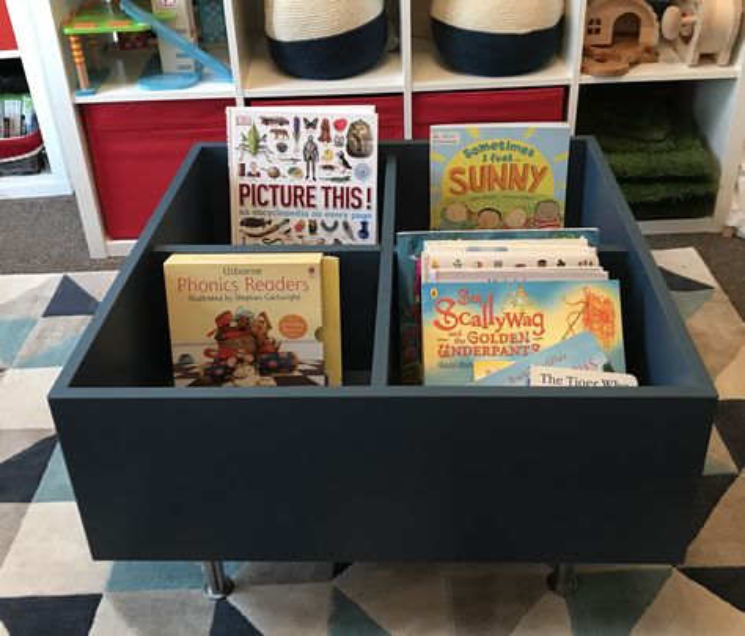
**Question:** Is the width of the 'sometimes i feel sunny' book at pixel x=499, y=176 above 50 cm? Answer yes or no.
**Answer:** no

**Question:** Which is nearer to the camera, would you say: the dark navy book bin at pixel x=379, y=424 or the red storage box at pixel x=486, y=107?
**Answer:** dark navy book bin

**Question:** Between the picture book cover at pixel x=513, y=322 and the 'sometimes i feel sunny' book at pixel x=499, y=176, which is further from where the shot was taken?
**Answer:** 'sometimes i feel sunny' book

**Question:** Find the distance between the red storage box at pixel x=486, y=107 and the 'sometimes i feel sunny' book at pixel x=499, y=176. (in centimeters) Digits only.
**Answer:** 47.2

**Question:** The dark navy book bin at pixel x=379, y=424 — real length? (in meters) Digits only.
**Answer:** 0.861

